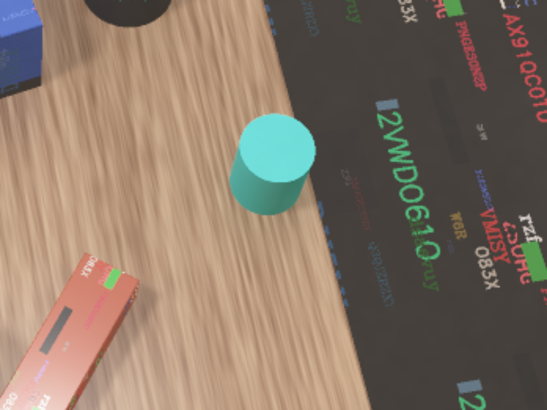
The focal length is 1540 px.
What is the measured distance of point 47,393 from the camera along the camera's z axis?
106.3 cm

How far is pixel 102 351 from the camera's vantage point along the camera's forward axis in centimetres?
110.1

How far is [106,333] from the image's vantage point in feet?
3.567

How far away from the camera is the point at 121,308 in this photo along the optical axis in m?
1.097

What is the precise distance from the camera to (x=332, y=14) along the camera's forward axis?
2079 mm
